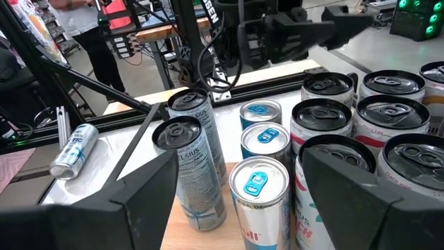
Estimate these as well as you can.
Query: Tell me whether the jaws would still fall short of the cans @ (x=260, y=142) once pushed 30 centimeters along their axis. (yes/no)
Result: No.
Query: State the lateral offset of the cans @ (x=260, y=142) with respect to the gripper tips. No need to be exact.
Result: Right by 3 centimeters.
